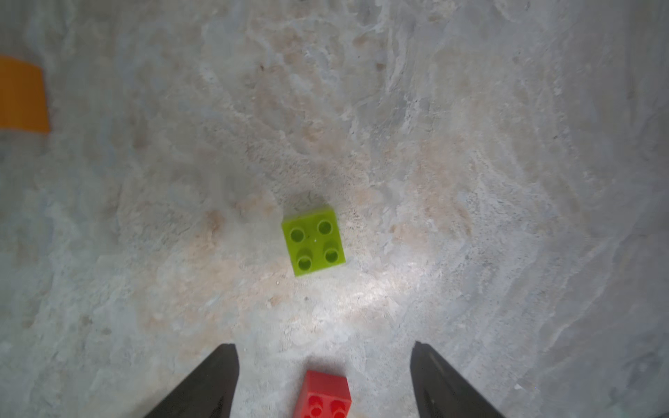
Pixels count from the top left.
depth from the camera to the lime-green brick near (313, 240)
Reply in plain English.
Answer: Estimated at 0.136 meters.
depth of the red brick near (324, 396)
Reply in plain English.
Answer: Estimated at 0.155 meters.
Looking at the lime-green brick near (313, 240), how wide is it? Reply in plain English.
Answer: The lime-green brick near (313, 240): about 0.032 meters.
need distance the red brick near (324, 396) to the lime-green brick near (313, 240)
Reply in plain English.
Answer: Roughly 0.100 meters.
